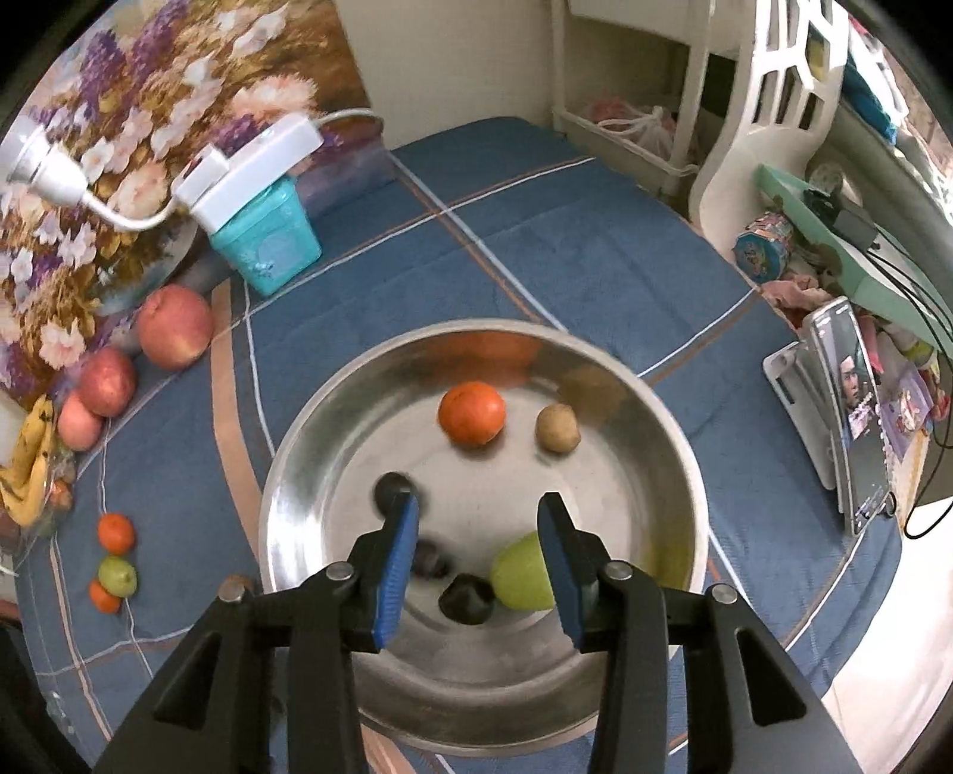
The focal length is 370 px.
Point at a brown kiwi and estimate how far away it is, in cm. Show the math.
Position in the image: (557, 428)
Edges: (557, 402), (557, 456)
Span in the image = 456 - 402 = 54 px
Actual span ≈ 2.9 cm
Depth = focal length · actual span / span in the image = 370 · 2.9 / 54 = 19.9 cm
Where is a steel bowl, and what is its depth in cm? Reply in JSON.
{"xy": [673, 452], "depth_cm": 16.6}
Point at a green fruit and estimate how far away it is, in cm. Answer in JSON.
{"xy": [521, 574], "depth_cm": 15.1}
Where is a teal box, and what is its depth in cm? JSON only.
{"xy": [268, 237], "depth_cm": 23.7}
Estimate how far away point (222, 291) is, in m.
0.301
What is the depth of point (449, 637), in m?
0.171
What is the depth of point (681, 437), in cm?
16.6
